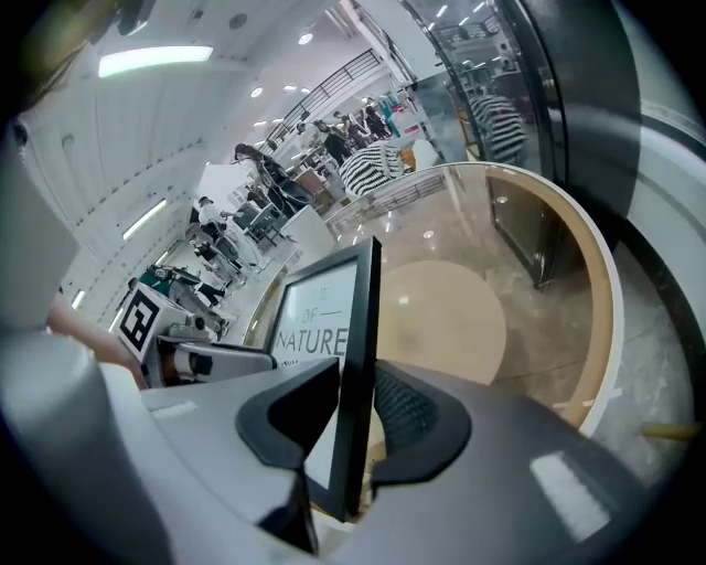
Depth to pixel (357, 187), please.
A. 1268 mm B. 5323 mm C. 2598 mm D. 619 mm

A

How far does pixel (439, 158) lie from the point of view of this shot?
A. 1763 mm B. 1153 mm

B

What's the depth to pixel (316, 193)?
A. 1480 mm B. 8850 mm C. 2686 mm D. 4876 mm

C

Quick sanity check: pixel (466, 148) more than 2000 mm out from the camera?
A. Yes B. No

B

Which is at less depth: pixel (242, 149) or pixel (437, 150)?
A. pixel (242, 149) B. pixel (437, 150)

B

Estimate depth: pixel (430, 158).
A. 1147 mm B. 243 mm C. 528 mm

A

